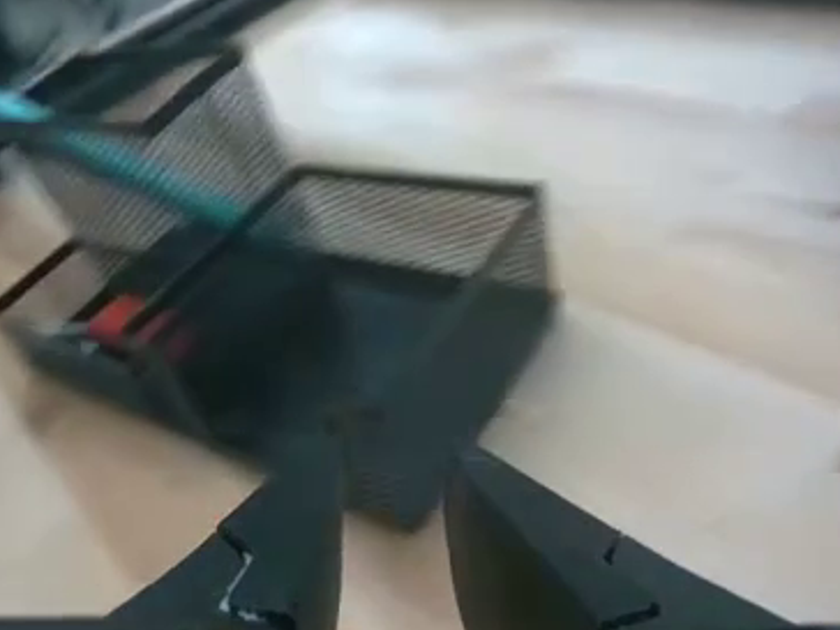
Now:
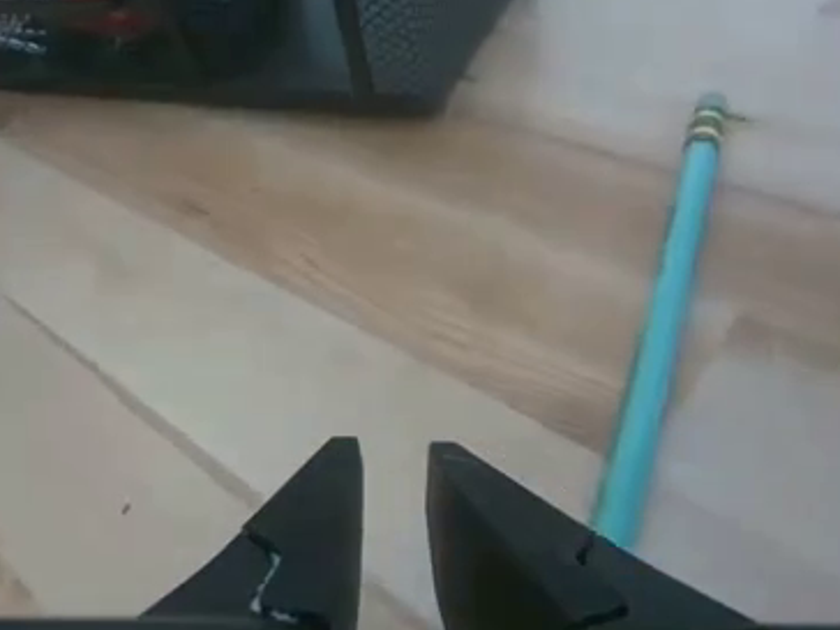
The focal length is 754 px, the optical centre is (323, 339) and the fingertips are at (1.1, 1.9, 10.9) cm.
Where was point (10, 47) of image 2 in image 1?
[60, 348]
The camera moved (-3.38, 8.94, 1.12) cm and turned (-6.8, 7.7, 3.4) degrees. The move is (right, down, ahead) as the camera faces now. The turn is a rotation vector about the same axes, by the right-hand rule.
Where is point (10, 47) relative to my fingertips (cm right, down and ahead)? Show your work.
Match in image 1: (60, 348)
Lens distortion: small
With the camera's turn undone = (60, 348) rotated by (6.8, -7.7, -3.4) degrees = (-63, 276)
Disparity in y = 276 − 47 = 229 px
Pixels from centre = 276 − 339 = -63 px
Depth = (focal length × move down − pixels from centre × move ahead) / disparity = (754 × 8.94 − (-63) × 1.12) / 229 = (6740.76 − (-70.56)) / 229 = 6811.32 / 229 = 29.7 cm
Right of the camera ≈ -12.5 cm
Down from the camera ≈ -11.6 cm
Offset = (right, down, depth) − fingertips = (-12.5, -11.6, 29.7) − (1.1, 1.9, 10.9) = (-13.6, -13.5, 18.8) cm
Is that point where the fingertips would close? no
